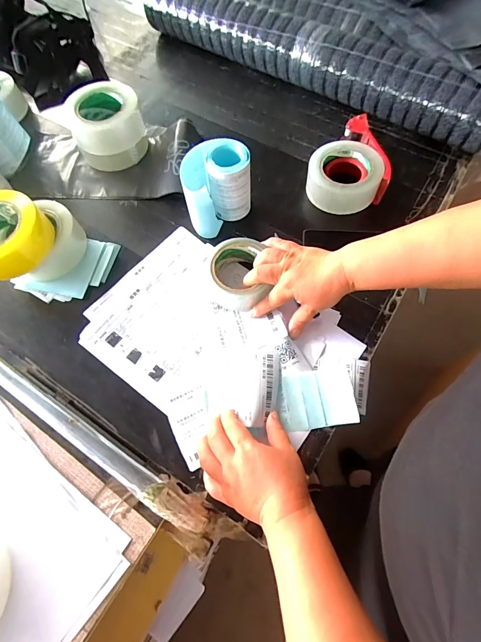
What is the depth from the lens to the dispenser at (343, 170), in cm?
55.1
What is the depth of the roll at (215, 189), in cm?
51.3
